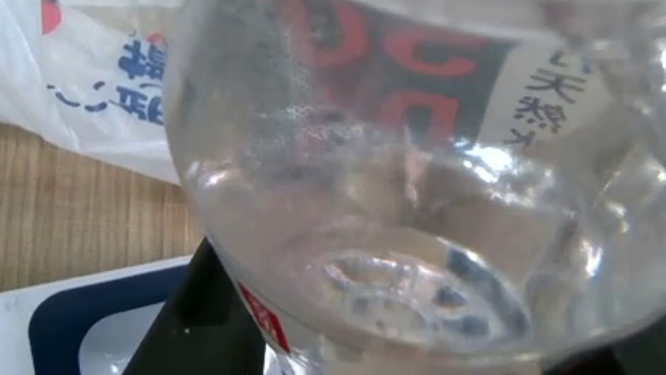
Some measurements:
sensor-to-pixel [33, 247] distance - 0.21 m
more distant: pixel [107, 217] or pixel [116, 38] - pixel [116, 38]
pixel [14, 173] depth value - 0.21 m
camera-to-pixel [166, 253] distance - 0.25 m
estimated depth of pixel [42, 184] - 0.22 m
